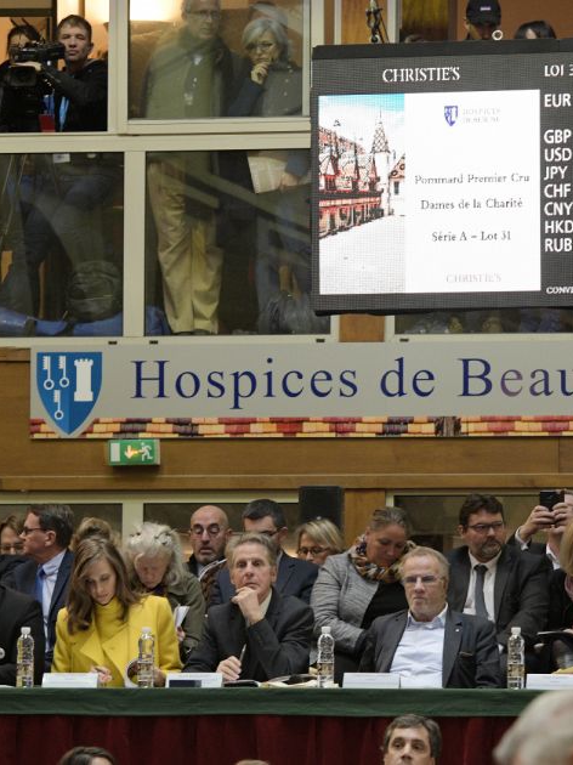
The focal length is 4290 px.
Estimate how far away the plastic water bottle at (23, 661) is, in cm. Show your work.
Endpoints: (25, 626), (24, 687)
True size ≈ 23.1 cm
Size in pixels = √((25 − 24)² + (687 − 626)²) = 61 px
Distance = focal length × true size / size in pixels = 4290 × 23.1 / 61 = 1624.6 cm
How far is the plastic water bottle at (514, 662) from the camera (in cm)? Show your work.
Endpoints: (515, 626), (516, 689)
True size ≈ 23.4 cm
Size in pixels = √((516 − 515)² + (689 − 626)²) = 63 px
Distance = focal length × true size / size in pixels = 4290 × 23.4 / 63 = 1593.4 cm
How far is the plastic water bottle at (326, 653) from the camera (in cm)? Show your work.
Endpoints: (324, 625), (325, 688)
True size ≈ 23.7 cm
Size in pixels = √((325 − 324)² + (688 − 625)²) = 63 px
Distance = focal length × true size / size in pixels = 4290 × 23.7 / 63 = 1613.9 cm
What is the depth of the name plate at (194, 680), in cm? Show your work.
Endpoints: (165, 679), (223, 680)
True size ≈ 21.5 cm
Size in pixels = √((223 − 165)² + (680 − 679)²) = 58 px
Distance = focal length × true size / size in pixels = 4290 × 21.5 / 58 = 1590.3 cm
